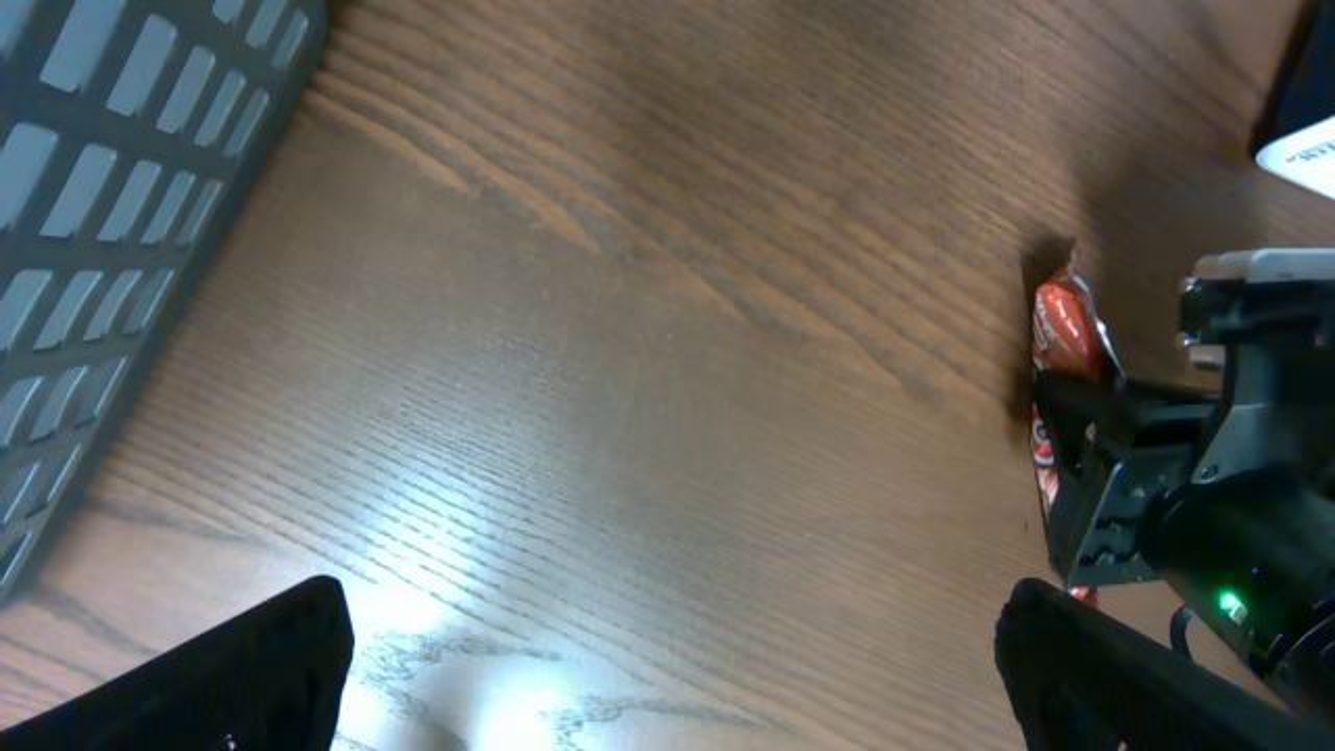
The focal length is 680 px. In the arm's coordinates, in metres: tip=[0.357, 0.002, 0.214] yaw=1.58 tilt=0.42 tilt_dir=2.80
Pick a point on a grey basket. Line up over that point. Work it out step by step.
Grey basket: at (151, 84)
Spot straight below the gripper: (597, 417)
Offset right in the image ≈ -0.125 m
Offset up in the image ≈ 0.105 m
Image right, in the arm's axes = (cos(yaw), sin(yaw)) = (cos(1.58), sin(1.58)) = (-0.009, 1.000)
Image up, in the arm's axes = (-sin(yaw), cos(yaw)) = (-1.000, -0.009)
Move = offset right × image right + offset up × image up = -0.125 × (-0.009, 1.000) + 0.105 × (-1.000, -0.009) = (-0.104, -0.126) m
Target = tip + move = (0.357, 0.002) + (-0.104, -0.126) = (0.253, -0.124) m
Length of the move = √((-0.104)² + (-0.126)²) = 0.163 m
Already lined up (within 0.02 m)? 0.163 ≥ 0.02, so no
